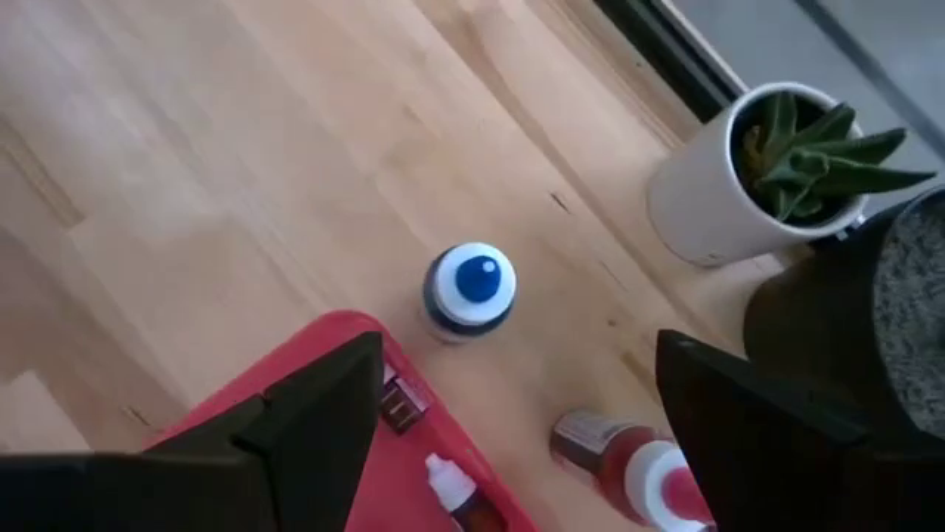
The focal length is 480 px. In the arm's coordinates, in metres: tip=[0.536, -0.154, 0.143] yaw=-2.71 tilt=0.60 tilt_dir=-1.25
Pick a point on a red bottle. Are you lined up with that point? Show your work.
Red bottle: pixel (631, 458)
Going straight down, the gripper lands at: (481, 368)
Gap right in the picture ~ 0.048 m
Gap up in the picture ~ -0.033 m
Picture right, in the arm's axes = (cos(yaw), sin(yaw)) = (cos(-2.71), sin(-2.71)) = (-0.908, -0.418)
Picture up, in the arm's axes = (-sin(yaw), cos(yaw)) = (0.418, -0.908)
Move = gap right * picture right + gap up * picture up = 0.048 * (-0.908, -0.418) + (-0.033) * (0.418, -0.908) = (-0.057, 0.010) m
Goal = tip + move = (0.536, -0.154) + (-0.057, 0.010) = (0.479, -0.144) m
Length of the move = sqrt((-0.057)**2 + 0.010**2) = 0.058 m
Lined up (within 0.02 m)? 0.058 >= 0.02, so no
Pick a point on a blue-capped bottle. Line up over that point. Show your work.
Blue-capped bottle: pixel (470, 274)
Going straight down, the gripper lands at: (481, 368)
Gap right in the picture ~ -0.012 m
Gap up in the picture ~ 0.026 m
Picture right, in the arm's axes = (cos(yaw), sin(yaw)) = (cos(-2.71), sin(-2.71)) = (-0.908, -0.418)
Picture up, in the arm's axes = (-sin(yaw), cos(yaw)) = (0.418, -0.908)
Move = gap right * picture right + gap up * picture up = -0.012 * (-0.908, -0.418) + 0.026 * (0.418, -0.908) = (0.022, -0.019) m
Goal = tip + move = (0.536, -0.154) + (0.022, -0.019) = (0.558, -0.173) m
Length of the move = sqrt(0.022**2 + (-0.019)**2) = 0.029 m
Lined up before moving (within 0.02 m)? 0.029 >= 0.02, so no
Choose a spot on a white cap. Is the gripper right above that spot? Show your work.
White cap: pixel (451, 482)
Going straight down, the gripper lands at: (481, 368)
Gap right in the picture ~ -0.015 m
Gap up in the picture ~ -0.052 m
Picture right, in the arm's axes = (cos(yaw), sin(yaw)) = (cos(-2.71), sin(-2.71)) = (-0.908, -0.418)
Picture up, in the arm's axes = (-sin(yaw), cos(yaw)) = (0.418, -0.908)
Move = gap right * picture right + gap up * picture up = -0.015 * (-0.908, -0.418) + (-0.052) * (0.418, -0.908) = (-0.008, 0.053) m
Goal = tip + move = (0.536, -0.154) + (-0.008, 0.053) = (0.528, -0.101) m
Length of the move = sqrt((-0.008)**2 + 0.053**2) = 0.054 m
Lined up (within 0.02 m)? 0.054 >= 0.02, so no
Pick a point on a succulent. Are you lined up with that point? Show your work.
Succulent: pixel (808, 167)
Going straight down, the gripper lands at: (481, 368)
Gap right in the picture ~ 0.129 m
Gap up in the picture ~ 0.079 m
Picture right, in the arm's axes = (cos(yaw), sin(yaw)) = (cos(-2.71), sin(-2.71)) = (-0.908, -0.418)
Picture up, in the arm's axes = (-sin(yaw), cos(yaw)) = (0.418, -0.908)
Move = gap right * picture right + gap up * picture up = 0.129 * (-0.908, -0.418) + 0.079 * (0.418, -0.908) = (-0.084, -0.126) m
Goal = tip + move = (0.536, -0.154) + (-0.084, -0.126) = (0.452, -0.280) m
Length of the move = sqrt((-0.084)**2 + (-0.126)**2) = 0.151 m
Lined up (within 0.02 m)? 0.151 >= 0.02, so no
